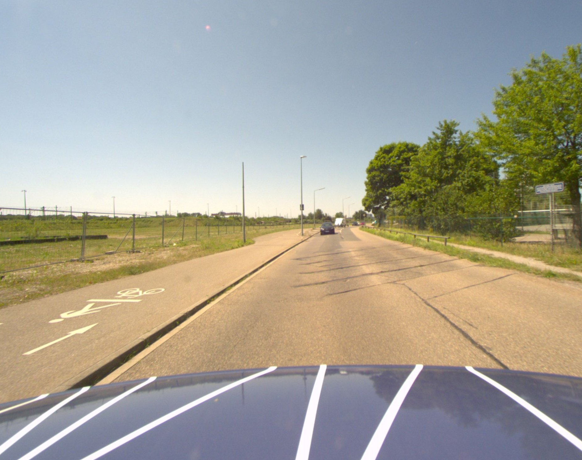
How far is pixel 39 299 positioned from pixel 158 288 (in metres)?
2.16

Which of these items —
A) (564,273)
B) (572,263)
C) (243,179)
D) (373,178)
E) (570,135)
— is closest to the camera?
(564,273)

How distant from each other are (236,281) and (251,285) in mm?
542

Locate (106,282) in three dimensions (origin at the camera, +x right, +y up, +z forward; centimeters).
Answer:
(-473, -136, 810)

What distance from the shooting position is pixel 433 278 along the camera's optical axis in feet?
24.7

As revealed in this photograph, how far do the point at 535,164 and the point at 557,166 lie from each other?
76cm

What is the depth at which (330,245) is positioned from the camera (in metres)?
19.1

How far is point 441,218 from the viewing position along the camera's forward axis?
21.4m

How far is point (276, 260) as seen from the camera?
12.5m

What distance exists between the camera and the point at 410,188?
2976cm

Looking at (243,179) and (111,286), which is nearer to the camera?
(111,286)

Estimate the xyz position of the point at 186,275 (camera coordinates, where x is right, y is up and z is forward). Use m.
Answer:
(-3.12, -1.39, 9.21)

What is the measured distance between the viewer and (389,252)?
1365cm

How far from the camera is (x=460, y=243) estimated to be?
16.1 metres

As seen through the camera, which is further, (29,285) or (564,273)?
(29,285)

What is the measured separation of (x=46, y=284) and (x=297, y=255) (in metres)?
8.97

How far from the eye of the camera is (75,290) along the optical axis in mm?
7427

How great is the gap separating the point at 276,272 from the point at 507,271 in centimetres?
694

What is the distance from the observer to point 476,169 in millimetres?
22671

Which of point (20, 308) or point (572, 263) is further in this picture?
point (572, 263)

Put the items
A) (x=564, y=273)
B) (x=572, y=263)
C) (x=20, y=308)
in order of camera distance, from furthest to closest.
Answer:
(x=572, y=263)
(x=564, y=273)
(x=20, y=308)

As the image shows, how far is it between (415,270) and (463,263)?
7.02ft

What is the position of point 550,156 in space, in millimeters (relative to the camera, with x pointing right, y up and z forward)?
(11504, 3228, 11185)
